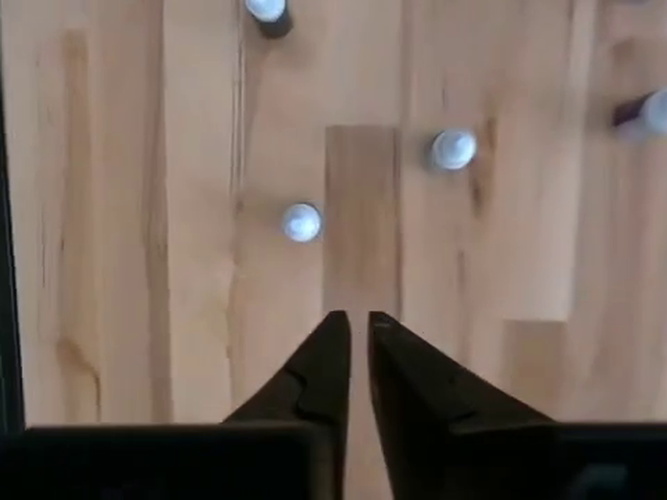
Sweeping upward from the bottom border of the picture, would the white cap at (303, 221) be reached after the tiny white-capped bottle at (664, 110)?
no
If the tiny white-capped bottle at (664, 110) were pushed sideways toward the image's nearest edge, would it go right or left?
right
To put a marker next to the white cap at (303, 221) on the side farthest from the tiny white-capped bottle at (664, 110), should it go on the right or left of the white cap at (303, 221) in the photo?
left
